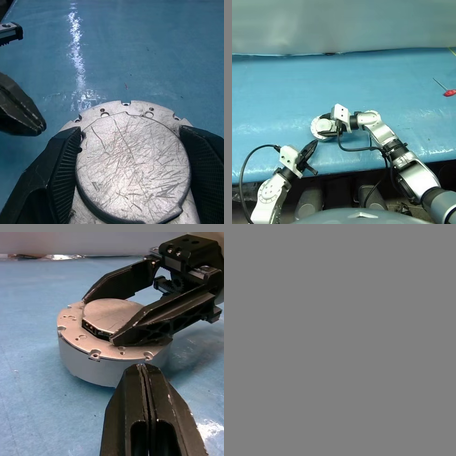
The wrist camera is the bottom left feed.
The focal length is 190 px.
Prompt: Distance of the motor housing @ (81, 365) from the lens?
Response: The motor housing @ (81, 365) lies at roughly 127 millimetres from the camera.

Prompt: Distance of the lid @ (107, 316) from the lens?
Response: The lid @ (107, 316) lies at roughly 138 millimetres from the camera.

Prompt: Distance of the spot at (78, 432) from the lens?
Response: The spot at (78, 432) lies at roughly 115 millimetres from the camera.

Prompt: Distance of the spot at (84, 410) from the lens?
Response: The spot at (84, 410) lies at roughly 129 millimetres from the camera.

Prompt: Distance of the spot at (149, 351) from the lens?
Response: The spot at (149, 351) lies at roughly 120 millimetres from the camera.

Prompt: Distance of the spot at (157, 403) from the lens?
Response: The spot at (157, 403) lies at roughly 64 millimetres from the camera.

